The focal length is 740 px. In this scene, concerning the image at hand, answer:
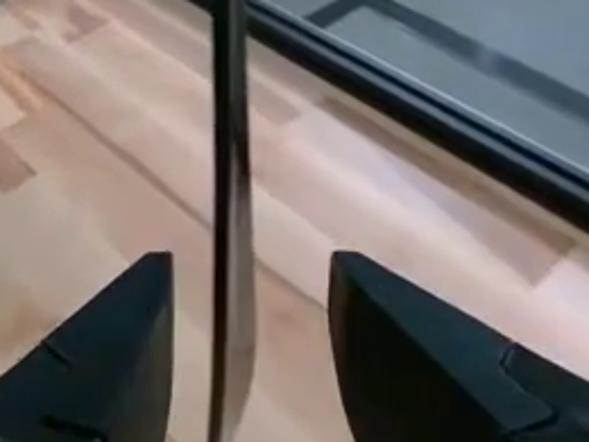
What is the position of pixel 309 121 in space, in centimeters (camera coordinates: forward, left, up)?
(46.2, -0.8, 6.2)

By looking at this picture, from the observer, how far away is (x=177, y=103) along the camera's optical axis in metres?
0.47

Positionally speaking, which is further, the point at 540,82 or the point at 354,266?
the point at 540,82

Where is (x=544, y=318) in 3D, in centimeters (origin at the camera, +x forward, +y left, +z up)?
(37.0, -11.6, -4.5)

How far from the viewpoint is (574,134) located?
5.685 ft

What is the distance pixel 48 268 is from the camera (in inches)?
15.14

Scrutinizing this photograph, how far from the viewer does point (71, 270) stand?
385mm

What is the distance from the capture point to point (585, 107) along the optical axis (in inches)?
70.79

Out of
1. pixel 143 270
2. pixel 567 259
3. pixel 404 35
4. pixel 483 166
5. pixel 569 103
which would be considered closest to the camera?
pixel 143 270

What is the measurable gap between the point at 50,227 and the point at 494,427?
0.37 metres

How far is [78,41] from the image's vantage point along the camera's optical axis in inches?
20.48

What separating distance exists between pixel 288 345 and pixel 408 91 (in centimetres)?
18.8

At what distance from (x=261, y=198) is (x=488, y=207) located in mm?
123

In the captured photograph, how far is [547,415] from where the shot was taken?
6.7 cm

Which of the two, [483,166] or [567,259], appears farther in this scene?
[483,166]

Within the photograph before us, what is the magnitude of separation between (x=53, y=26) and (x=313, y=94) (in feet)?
0.69

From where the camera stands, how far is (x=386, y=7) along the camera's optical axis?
206.3cm

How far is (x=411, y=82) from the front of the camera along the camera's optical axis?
462 millimetres

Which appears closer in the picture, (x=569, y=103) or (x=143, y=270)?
(x=143, y=270)

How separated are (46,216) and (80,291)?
5.9 centimetres

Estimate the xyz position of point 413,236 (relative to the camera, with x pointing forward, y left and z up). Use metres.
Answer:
(0.402, -0.061, -0.008)

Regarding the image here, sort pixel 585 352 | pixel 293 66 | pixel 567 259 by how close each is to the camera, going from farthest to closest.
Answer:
pixel 293 66 → pixel 567 259 → pixel 585 352
